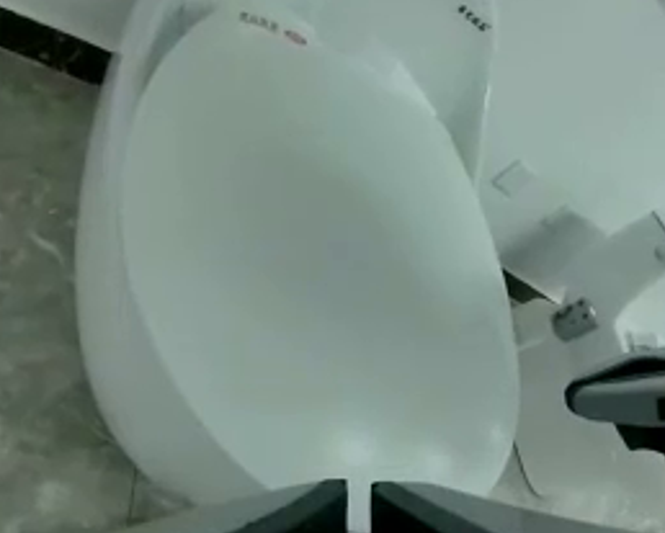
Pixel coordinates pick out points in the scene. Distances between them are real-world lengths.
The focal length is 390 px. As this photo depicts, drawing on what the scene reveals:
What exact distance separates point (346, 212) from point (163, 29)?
8.13 inches

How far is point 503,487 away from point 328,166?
103.4cm

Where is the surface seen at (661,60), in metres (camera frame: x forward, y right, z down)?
(0.664, 0.733, -0.491)

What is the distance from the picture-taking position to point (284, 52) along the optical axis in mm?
320

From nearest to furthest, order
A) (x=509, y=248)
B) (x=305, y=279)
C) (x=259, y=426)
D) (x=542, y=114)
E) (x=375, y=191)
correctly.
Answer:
(x=259, y=426), (x=305, y=279), (x=375, y=191), (x=542, y=114), (x=509, y=248)

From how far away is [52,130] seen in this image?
66.8 cm

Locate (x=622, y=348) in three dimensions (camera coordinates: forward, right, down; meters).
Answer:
(0.796, 0.712, 0.195)

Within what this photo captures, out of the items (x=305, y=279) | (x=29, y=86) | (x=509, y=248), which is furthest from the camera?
(x=509, y=248)

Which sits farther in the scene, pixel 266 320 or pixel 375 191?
pixel 375 191

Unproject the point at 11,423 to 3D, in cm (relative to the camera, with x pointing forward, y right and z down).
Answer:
(41.6, -42.8, 19.8)

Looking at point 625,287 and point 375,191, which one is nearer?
point 375,191

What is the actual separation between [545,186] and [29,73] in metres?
1.295

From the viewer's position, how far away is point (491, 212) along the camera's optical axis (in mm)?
1089

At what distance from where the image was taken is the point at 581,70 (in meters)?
0.725

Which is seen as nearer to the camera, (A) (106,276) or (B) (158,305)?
(B) (158,305)

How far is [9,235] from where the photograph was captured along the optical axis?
533 millimetres

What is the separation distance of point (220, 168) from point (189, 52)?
0.112 metres

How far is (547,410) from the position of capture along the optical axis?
935 mm

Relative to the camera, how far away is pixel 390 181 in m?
0.340

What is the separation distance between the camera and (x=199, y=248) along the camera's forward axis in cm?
20.9

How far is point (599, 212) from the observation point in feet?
3.465

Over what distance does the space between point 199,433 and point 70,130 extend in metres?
0.778

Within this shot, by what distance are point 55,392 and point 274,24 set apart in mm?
533
